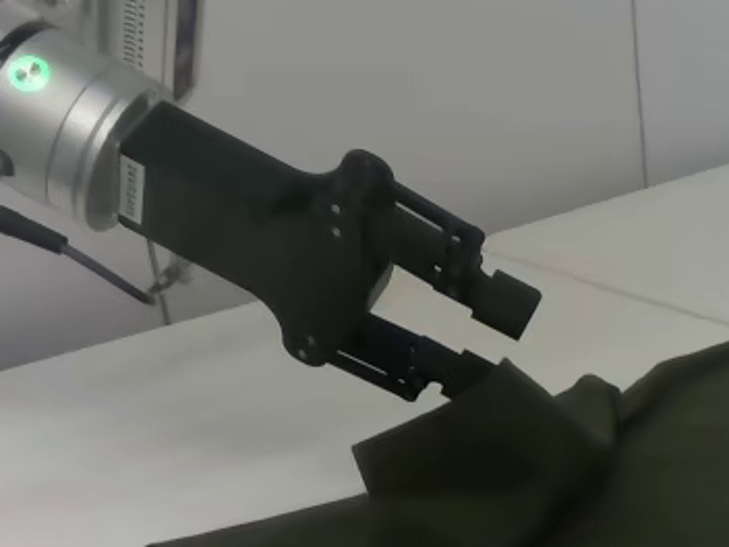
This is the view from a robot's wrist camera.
front-most of pixel (725,297), the sleeve cloth seen at (464,469): the sleeve cloth seen at (464,469)
pixel (23,444) ↔ the sleeve cloth seen at (464,469) distance: 26.2 cm
nearer the camera, pixel (23,444) or pixel (483,206): pixel (23,444)
foreground pick, pixel (578,154) vs pixel (247,473): pixel (247,473)
point-to-point distance pixel (725,297)–pixel (578,154): 28.8 cm
camera-to-pixel (123,268) distance: 83.5 cm
